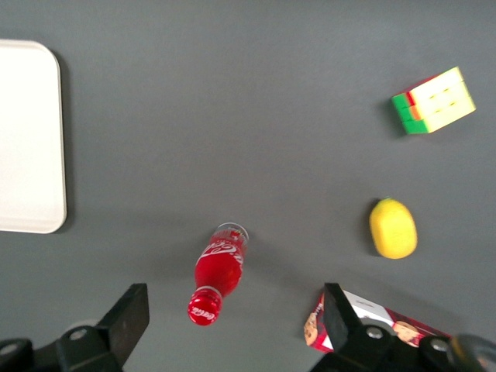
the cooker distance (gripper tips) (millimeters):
Can't see any cooker
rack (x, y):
Can't see any rack
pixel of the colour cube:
(434, 100)
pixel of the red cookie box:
(407, 331)
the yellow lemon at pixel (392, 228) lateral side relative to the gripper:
right
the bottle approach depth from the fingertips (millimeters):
146
